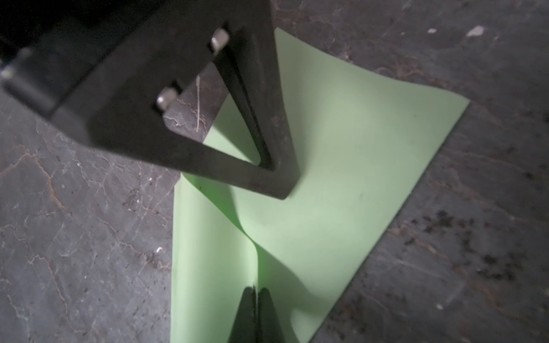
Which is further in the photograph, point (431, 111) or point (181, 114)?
point (181, 114)

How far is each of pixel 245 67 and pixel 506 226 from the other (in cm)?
10.7

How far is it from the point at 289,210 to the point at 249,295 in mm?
38

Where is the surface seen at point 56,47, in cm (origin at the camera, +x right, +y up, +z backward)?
(-4.2, 2.2, -3.8)

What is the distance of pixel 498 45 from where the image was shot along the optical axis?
101 millimetres

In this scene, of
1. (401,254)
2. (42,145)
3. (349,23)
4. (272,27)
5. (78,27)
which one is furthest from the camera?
(42,145)

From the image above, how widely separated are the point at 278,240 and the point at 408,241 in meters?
0.053

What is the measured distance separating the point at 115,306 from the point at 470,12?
226mm

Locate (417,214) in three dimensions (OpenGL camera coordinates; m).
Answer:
(0.057, -0.016, -0.092)

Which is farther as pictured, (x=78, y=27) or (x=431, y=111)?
(x=431, y=111)

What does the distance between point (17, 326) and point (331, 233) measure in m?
0.209

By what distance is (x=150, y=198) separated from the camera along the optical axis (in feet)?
0.416

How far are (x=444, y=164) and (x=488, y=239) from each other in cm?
2.9

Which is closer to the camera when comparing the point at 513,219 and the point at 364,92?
the point at 513,219

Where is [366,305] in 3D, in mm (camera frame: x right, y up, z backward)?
(36, -50, -88)

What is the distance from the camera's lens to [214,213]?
0.373ft

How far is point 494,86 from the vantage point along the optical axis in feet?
0.318

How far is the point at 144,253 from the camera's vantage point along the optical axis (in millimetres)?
119

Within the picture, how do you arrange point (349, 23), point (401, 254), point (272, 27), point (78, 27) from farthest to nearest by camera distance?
1. point (349, 23)
2. point (401, 254)
3. point (272, 27)
4. point (78, 27)

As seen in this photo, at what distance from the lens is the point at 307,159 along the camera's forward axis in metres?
0.108

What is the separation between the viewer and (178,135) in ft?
0.191

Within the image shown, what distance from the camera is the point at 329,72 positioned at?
117mm

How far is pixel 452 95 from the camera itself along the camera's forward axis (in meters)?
0.100
